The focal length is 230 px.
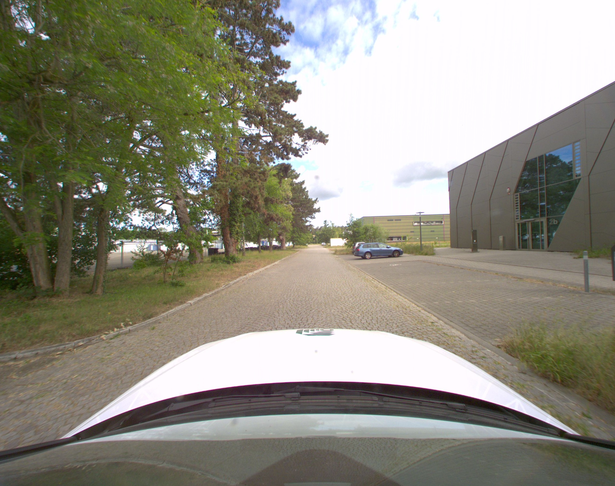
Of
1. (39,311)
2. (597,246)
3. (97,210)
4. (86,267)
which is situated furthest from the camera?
(597,246)

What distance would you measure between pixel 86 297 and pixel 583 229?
25589 millimetres

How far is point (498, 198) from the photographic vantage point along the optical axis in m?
22.0

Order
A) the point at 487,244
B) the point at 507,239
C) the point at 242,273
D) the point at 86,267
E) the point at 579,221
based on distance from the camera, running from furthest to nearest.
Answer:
the point at 487,244, the point at 507,239, the point at 579,221, the point at 242,273, the point at 86,267

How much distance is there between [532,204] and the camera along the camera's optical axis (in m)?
39.6

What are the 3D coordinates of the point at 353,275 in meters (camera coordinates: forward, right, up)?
(11.06, 2.00, -1.60)

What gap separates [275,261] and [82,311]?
1512 centimetres

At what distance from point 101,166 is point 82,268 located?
6432mm

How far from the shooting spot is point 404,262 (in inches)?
641

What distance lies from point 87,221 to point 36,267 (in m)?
2.19

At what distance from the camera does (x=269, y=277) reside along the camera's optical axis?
1085 centimetres

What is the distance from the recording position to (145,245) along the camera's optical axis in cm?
1685

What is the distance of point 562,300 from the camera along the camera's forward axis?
559 centimetres

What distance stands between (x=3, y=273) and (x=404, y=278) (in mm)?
13998

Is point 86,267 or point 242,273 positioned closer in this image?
point 86,267

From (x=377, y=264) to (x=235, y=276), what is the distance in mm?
9681

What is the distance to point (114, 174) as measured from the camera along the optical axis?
3.42 metres

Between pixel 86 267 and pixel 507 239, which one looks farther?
pixel 507 239

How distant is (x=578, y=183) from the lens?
15200 millimetres

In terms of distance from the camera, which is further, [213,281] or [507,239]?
[507,239]

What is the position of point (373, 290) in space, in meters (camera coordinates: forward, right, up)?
(7.61, 2.04, -1.58)

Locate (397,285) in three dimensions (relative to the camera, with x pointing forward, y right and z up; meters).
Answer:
(8.46, 3.15, -1.60)

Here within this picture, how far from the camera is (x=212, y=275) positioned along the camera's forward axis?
10.6 metres
